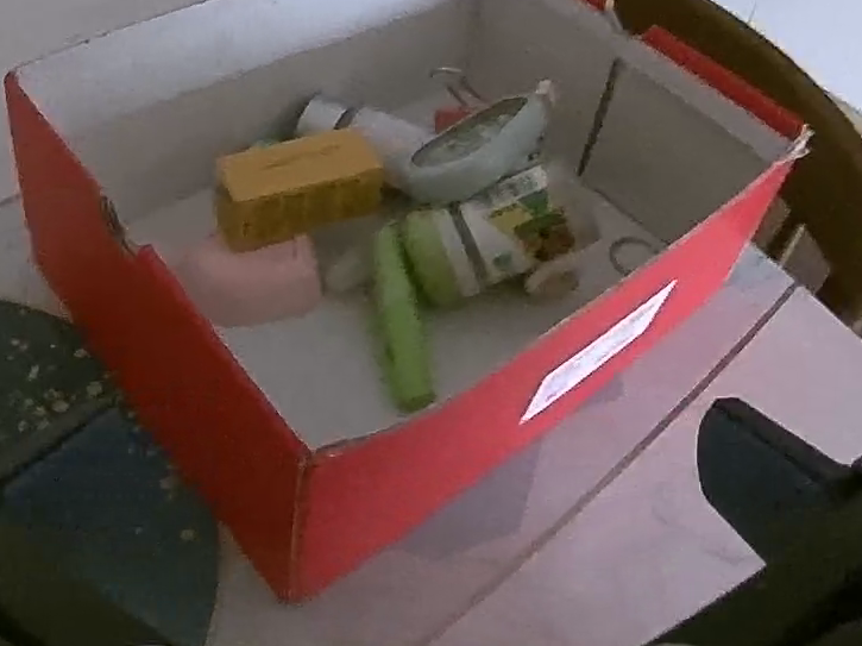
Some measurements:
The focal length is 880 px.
How wide does the hand have to open to take the yellow box near (294, 188)? No need to be exact. Answer: 4 cm
I want to know how far the yellow box near (294, 188) is from the cardboard box near (379, 37). No need to be exact. Answer: 13 cm
Please identify which of the yellow box near (294, 188) and the cardboard box near (379, 37) is nearest the camera. Answer: The yellow box
What size is the yellow box near (294, 188) along its longest edge? No need to be exact. Answer: 8 cm
